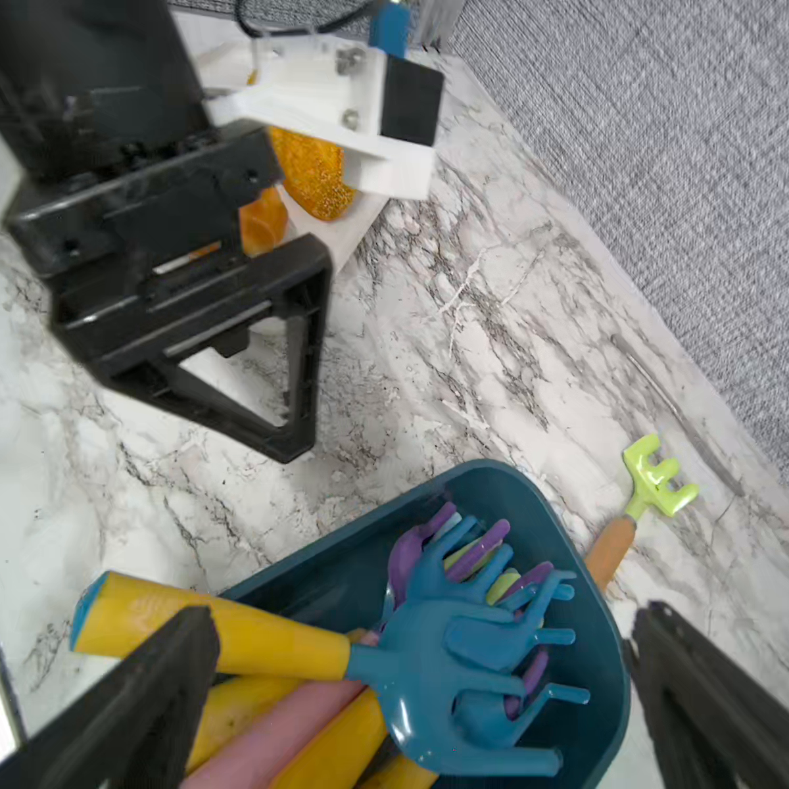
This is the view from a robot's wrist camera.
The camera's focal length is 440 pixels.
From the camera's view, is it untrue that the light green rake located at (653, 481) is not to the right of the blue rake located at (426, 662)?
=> Yes
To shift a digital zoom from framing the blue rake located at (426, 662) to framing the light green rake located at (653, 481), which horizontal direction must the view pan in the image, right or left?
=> Right
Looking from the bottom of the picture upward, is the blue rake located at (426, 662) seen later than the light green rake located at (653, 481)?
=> No
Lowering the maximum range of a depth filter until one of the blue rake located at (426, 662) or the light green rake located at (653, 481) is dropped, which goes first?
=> The light green rake
